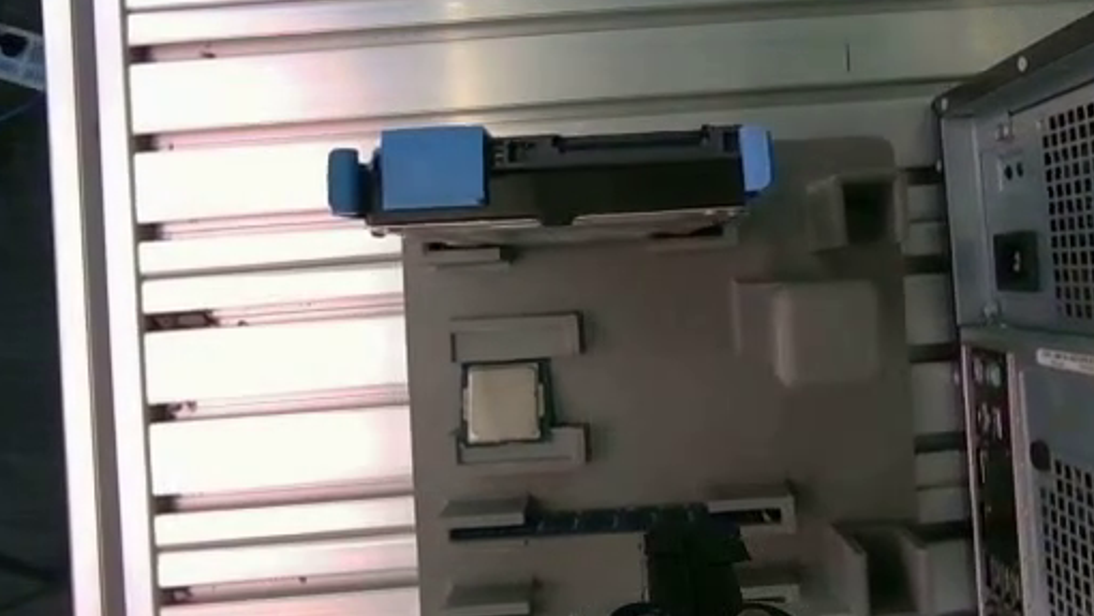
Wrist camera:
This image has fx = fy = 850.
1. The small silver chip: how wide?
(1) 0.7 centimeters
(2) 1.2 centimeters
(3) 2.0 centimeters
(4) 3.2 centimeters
4
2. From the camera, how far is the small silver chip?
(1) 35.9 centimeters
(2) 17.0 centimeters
1
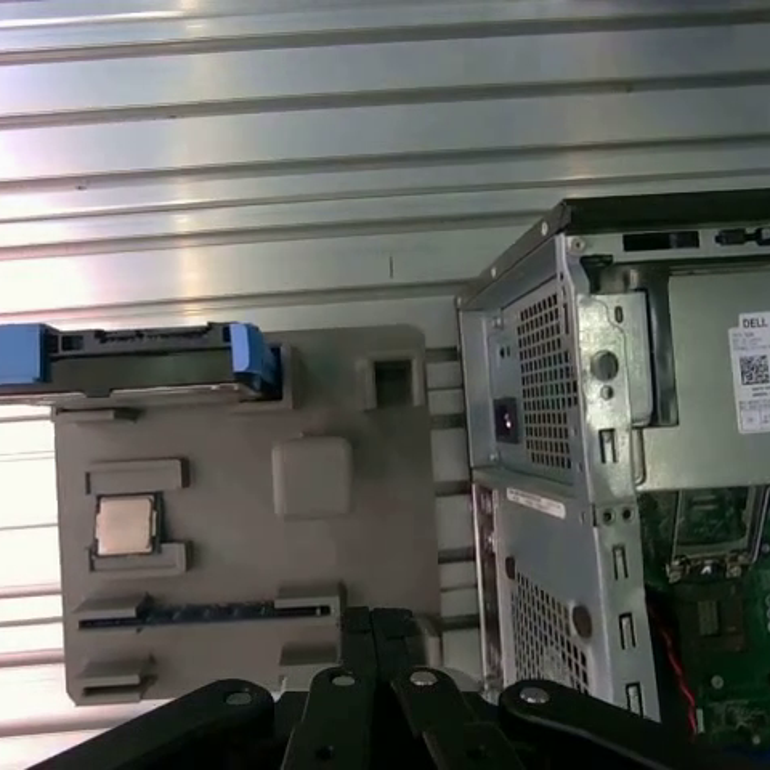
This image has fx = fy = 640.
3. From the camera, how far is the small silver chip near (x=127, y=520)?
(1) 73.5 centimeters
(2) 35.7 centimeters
2
